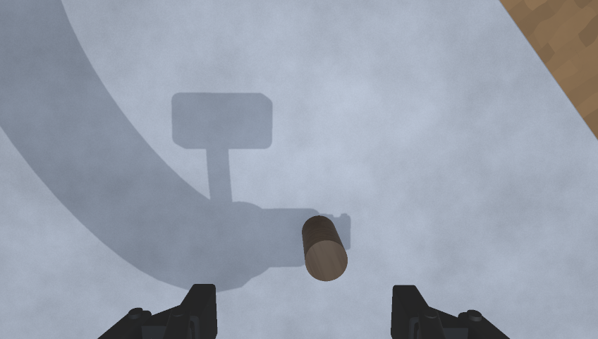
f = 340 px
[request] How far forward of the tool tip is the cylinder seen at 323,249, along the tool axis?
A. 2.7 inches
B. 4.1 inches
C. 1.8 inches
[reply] A. 2.7 inches
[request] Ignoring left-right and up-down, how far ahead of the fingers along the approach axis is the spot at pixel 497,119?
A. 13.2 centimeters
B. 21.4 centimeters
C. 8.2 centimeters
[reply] A. 13.2 centimeters
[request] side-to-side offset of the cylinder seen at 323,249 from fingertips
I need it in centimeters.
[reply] Right by 1.2 centimeters
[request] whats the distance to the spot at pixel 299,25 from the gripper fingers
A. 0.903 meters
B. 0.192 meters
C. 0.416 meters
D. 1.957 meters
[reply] B. 0.192 meters
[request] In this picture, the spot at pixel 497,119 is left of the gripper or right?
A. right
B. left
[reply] A. right
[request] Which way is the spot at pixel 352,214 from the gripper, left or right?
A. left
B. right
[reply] B. right
